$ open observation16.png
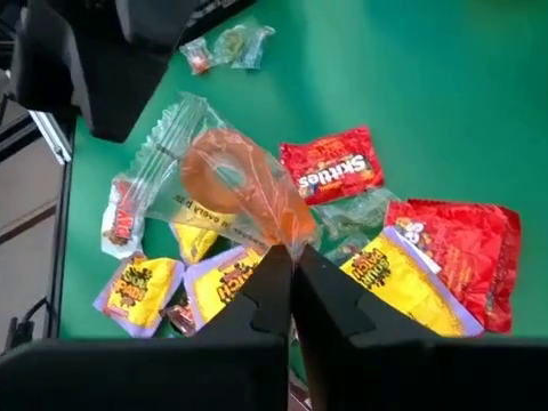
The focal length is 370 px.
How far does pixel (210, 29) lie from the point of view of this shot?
About 0.546 m.
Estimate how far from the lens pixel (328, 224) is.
It's about 0.288 m away.
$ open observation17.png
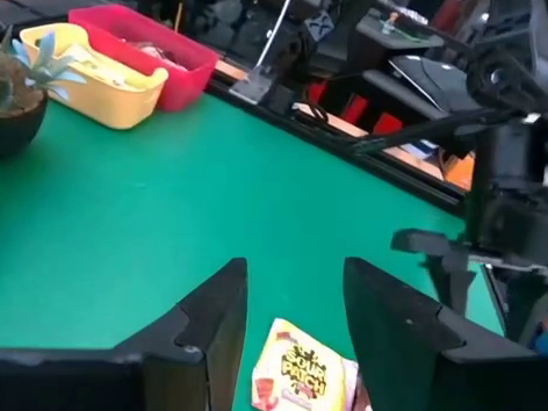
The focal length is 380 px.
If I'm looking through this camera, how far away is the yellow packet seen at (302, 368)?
Depth: 0.296 m.
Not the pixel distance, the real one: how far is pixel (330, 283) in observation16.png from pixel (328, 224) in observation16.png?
0.210 m
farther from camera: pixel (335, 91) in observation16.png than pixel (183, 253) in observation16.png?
yes
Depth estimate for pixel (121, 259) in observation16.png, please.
Looks like 0.345 m.
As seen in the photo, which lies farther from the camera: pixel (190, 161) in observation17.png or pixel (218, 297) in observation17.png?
Pixel (190, 161) in observation17.png is further away.
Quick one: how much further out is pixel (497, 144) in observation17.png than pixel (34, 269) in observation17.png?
Estimated 0.083 m.
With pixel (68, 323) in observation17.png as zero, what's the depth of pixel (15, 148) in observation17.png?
Approximately 0.076 m.
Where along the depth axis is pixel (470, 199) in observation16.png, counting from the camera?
Around 0.274 m.
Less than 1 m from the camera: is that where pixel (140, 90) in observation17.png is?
yes
